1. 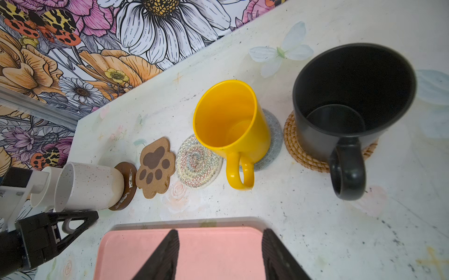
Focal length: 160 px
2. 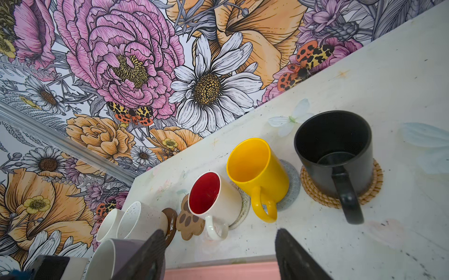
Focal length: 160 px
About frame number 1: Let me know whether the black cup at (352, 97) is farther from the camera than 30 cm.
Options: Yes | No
No
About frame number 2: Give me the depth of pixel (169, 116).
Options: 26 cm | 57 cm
57 cm
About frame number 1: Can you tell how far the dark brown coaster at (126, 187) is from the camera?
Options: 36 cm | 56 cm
36 cm
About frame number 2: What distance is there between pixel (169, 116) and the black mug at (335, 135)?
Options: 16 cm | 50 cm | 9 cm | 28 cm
50 cm
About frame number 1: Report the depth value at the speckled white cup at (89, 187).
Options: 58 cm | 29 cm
29 cm
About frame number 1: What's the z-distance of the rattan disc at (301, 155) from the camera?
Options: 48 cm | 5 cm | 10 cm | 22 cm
22 cm
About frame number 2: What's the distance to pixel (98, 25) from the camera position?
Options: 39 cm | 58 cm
39 cm
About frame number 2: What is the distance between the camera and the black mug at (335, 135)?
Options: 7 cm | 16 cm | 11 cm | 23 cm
23 cm
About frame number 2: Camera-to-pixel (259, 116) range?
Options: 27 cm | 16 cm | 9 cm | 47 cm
47 cm
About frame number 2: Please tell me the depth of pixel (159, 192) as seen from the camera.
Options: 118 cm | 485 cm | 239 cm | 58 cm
58 cm
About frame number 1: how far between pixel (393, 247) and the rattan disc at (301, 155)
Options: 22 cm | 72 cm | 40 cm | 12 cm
12 cm
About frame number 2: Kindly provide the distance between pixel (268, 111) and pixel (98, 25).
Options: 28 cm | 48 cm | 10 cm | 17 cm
48 cm
